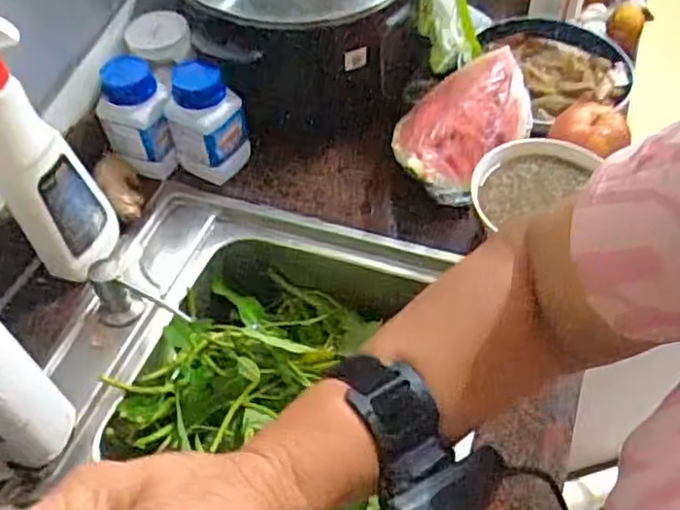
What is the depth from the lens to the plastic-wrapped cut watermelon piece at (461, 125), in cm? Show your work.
Edge pixels: (406, 172), (517, 61)
Real span across the line of sight ≈ 16.5 cm
Apparent span = sqrt((517 - 406)^2 + (172 - 61)^2) = 157 px
Focal length ≈ 670 px
Depth = focal length * real span / apparent span = 670 * 16.5 / 157 = 70.4 cm
